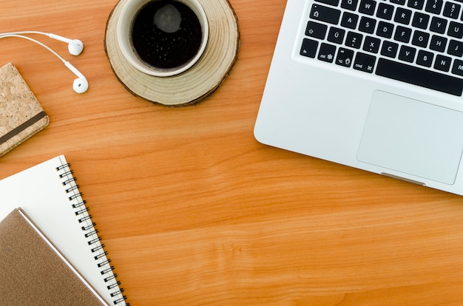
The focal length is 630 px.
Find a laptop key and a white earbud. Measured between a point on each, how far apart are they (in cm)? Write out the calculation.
Laptop key: pixel (325, 14), depth: about 63.7 cm
White earbud: pixel (71, 45), depth: about 66.4 cm
Difference in the image plane: about 26.4 cm
Depth difference = 66.4 - 63.7 = 2.7 cm
Total distance = sqrt(difference in the image plane^2 + depth difference^2) = sqrt(26.4^2 + 2.7^2) = 26.5 cm
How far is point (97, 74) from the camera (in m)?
0.676
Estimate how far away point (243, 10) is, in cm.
67.4
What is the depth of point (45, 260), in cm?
66.3
